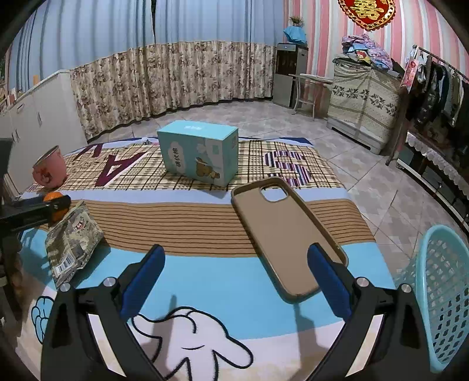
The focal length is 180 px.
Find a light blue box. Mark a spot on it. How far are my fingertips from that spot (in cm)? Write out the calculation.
Where the fingertips would meet: at (236, 242), depth ~ 12.9 cm
Light blue box: at (201, 151), depth ~ 22.1 cm
Ahead = object depth - fingertip depth = 22.1 - 12.9 = 9.2 cm
Right of the fingertips ~ -4.4 cm
Down from the fingertips ~ -8.8 cm
Total distance = sqrt(ahead**2 + right**2 + down**2) = sqrt(9.2**2 + (-4.4)**2 + (-8.8)**2) = 13.5 cm
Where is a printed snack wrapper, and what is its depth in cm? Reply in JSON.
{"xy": [82, 229], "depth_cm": 16.9}
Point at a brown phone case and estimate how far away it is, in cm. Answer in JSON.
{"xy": [282, 228], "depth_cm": 18.6}
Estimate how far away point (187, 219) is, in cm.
19.9
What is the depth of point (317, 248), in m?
0.096
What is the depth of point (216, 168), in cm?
22.8
